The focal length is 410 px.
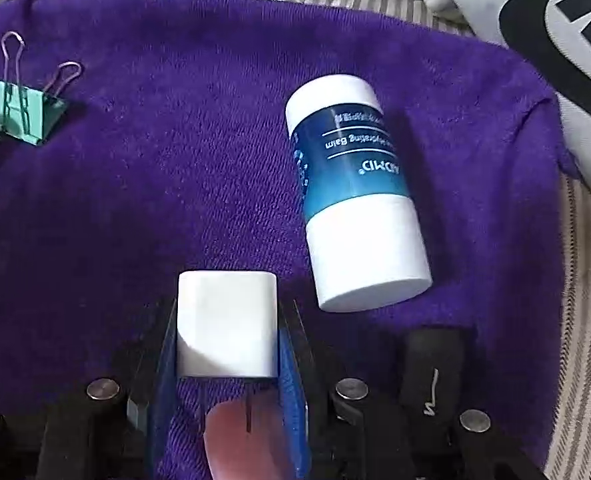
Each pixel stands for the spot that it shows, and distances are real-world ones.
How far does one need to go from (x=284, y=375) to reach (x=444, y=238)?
0.085 metres

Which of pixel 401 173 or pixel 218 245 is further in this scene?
pixel 218 245

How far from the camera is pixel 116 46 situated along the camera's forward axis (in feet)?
0.578

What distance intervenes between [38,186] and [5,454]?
0.439 ft

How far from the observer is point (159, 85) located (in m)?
0.176

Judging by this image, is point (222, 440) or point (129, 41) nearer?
point (222, 440)

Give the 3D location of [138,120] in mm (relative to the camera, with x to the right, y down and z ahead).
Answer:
(-70, -54, 169)

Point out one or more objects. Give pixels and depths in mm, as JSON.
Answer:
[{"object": "white charger", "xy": [227, 324], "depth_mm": 103}]

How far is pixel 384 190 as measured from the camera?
0.389 feet

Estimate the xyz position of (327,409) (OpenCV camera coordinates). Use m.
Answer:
(0.008, 0.036, 0.081)

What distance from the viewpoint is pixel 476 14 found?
0.514 ft

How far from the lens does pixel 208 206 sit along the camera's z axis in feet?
0.504

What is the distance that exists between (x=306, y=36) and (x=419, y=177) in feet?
0.246

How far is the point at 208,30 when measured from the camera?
16.4 cm

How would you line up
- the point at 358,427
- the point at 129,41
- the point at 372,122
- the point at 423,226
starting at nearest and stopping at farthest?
the point at 358,427, the point at 372,122, the point at 423,226, the point at 129,41

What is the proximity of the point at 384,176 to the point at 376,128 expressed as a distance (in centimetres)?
1.9

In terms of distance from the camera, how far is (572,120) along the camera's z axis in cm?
13.6

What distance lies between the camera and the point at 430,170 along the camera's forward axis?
6.30 inches
